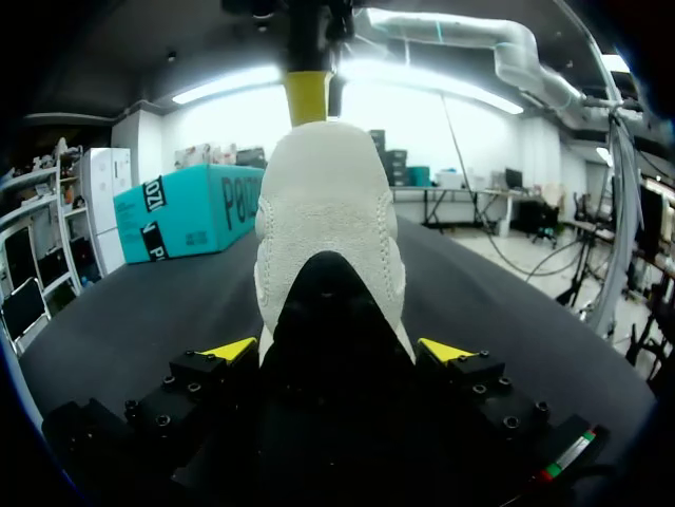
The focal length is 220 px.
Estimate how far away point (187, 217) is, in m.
0.32
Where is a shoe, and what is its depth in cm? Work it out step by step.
Location: (324, 192)
Opposite edges: (259, 248), (394, 239)
Size in pixels = √((394 − 259)² + (248 − 239)²) = 135 px
True size ≈ 6.2 cm
Depth = focal length × true size ÷ size in pixels = 220 × 6.2 ÷ 135 = 10.1 cm
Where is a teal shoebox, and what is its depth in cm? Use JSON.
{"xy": [195, 210], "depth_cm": 32.1}
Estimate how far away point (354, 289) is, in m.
0.08
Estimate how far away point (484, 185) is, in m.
2.86
